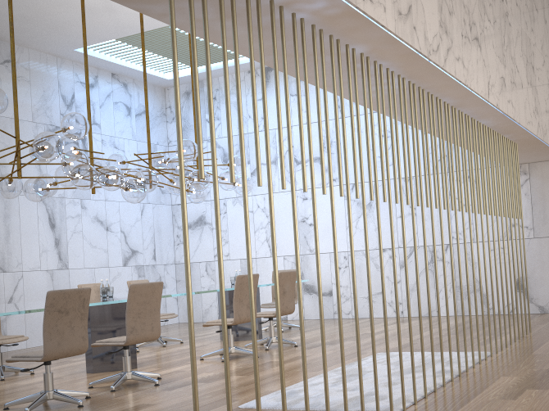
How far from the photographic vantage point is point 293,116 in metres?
14.2

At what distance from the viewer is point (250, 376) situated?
23.4ft

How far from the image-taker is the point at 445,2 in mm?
5785

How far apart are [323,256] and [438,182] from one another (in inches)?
302

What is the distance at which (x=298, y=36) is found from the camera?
15.1 feet

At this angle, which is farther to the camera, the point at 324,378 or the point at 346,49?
the point at 346,49

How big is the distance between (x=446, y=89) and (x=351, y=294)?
7592mm

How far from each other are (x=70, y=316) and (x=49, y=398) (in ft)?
2.40

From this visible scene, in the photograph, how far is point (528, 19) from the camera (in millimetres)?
9225

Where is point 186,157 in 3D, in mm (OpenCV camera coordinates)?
(-1082, -587, 9073)

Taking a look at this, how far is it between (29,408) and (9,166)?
22.4ft

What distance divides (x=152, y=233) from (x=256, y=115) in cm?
1162

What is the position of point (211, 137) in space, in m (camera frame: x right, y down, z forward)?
(-0.27, -0.30, 3.23)

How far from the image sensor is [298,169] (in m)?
14.1

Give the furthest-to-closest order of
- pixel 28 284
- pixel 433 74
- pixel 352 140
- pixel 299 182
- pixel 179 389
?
1. pixel 299 182
2. pixel 28 284
3. pixel 179 389
4. pixel 433 74
5. pixel 352 140

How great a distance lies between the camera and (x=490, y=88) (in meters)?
6.96

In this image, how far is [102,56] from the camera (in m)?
13.4

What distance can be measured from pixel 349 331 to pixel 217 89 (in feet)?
21.0

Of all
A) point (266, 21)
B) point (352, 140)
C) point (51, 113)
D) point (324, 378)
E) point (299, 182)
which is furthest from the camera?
point (299, 182)

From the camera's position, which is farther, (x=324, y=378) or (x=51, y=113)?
(x=51, y=113)

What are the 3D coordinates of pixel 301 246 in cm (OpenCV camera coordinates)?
(53, 80, 1395)

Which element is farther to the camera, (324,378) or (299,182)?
(299,182)

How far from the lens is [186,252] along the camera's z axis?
298 cm
